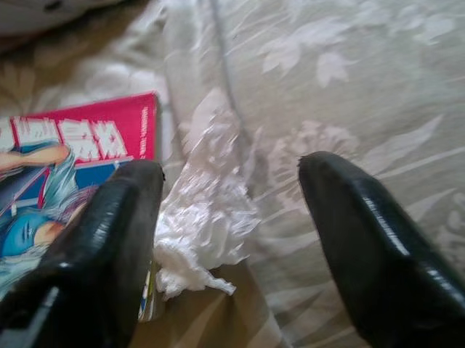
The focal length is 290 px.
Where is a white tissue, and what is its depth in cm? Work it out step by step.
Position in the image: (207, 217)
Endpoints: (171, 190), (258, 219)
Span in pixels = sqrt((258 - 171)**2 + (219 - 190)**2) = 92 px
Physical span ~ 4.7 cm
Depth = focal length * physical span / span in pixels = 290 * 4.7 / 92 = 14.8 cm
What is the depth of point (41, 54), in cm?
24.4
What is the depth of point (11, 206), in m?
0.174
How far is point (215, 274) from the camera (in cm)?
14.7
